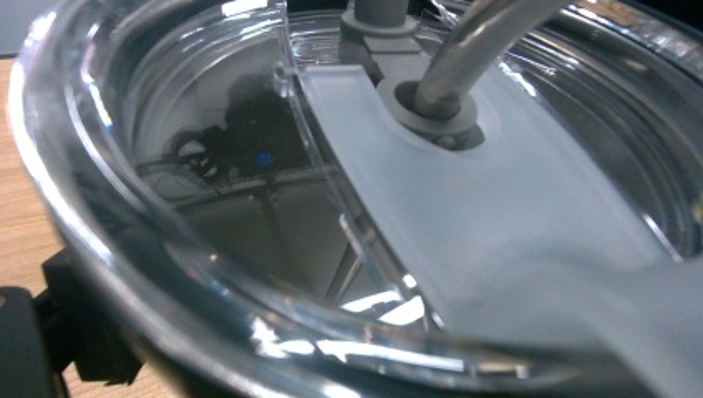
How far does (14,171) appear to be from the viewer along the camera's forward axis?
239 millimetres

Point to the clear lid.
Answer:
(249, 206)

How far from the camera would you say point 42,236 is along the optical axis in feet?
0.682

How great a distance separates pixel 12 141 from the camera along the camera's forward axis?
25.7 centimetres

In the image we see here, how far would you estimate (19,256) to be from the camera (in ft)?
0.650
